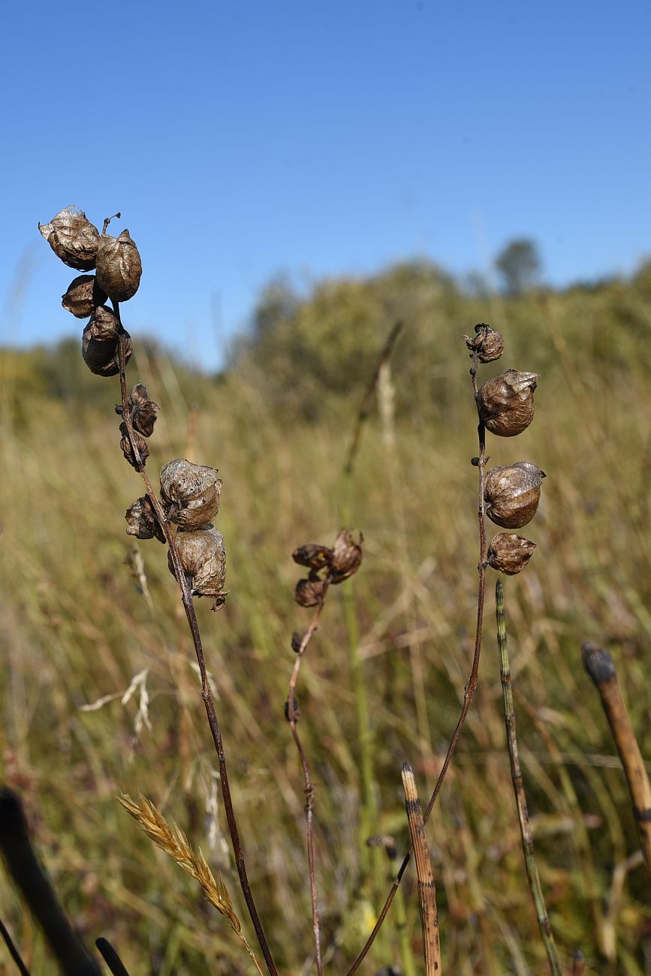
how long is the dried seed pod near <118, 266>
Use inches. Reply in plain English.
Measured end to end, the dried seed pod near <118, 266> is approximately 0.6 in.
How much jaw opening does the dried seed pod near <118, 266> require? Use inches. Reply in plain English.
The dried seed pod near <118, 266> measures 0.4 in across.
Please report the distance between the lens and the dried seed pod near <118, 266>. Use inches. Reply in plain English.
The dried seed pod near <118, 266> sits 9.8 in from the camera.
